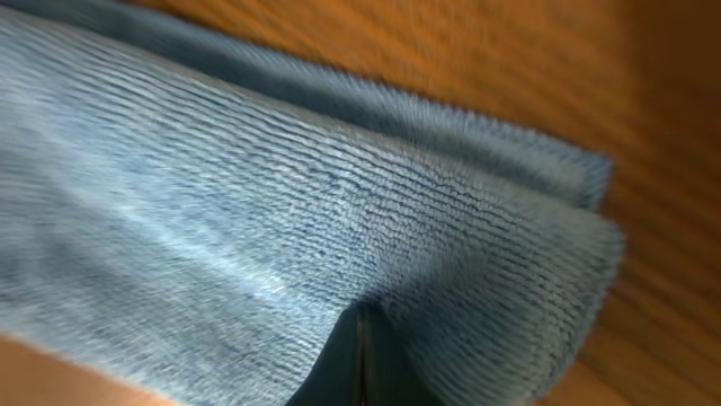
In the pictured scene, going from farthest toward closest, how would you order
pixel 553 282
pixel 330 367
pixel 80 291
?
1. pixel 80 291
2. pixel 553 282
3. pixel 330 367

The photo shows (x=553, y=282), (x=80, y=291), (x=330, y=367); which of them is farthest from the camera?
(x=80, y=291)

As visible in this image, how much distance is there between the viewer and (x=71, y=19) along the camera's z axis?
0.112 m

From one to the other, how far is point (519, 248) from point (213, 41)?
102mm

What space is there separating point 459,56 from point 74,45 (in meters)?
0.105

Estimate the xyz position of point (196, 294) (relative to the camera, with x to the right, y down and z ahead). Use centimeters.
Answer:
(-4.9, 2.8, 11.0)

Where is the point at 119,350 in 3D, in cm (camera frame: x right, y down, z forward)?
(-7.6, 4.7, 11.5)

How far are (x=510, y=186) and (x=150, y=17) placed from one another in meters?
0.114

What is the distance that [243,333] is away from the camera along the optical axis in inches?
4.25

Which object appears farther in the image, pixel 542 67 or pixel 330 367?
pixel 542 67

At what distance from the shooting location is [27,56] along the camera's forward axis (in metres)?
0.101

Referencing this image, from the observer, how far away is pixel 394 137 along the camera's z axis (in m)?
0.100

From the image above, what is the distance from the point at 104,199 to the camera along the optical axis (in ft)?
0.358

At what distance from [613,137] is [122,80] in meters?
0.131

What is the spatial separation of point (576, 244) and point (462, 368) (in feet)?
0.141

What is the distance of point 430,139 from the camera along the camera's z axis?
0.325 feet

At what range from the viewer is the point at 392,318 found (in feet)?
0.323

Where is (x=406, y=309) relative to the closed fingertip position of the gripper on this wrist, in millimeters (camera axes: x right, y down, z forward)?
(13, -6, 3)

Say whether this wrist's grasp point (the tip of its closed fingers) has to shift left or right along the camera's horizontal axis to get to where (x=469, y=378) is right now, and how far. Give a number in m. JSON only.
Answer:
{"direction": "right", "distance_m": 0.030}

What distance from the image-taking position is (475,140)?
97mm

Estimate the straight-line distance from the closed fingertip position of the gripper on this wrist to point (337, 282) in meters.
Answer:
0.015

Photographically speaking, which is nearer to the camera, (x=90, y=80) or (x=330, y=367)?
(x=330, y=367)

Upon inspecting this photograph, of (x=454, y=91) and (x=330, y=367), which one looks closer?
(x=330, y=367)

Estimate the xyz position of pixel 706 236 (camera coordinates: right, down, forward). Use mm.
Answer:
(90, 9, 93)

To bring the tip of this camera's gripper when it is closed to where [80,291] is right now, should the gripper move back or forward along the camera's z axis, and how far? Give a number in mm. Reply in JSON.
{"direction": "forward", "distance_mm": 21}

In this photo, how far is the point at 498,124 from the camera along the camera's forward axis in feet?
0.316
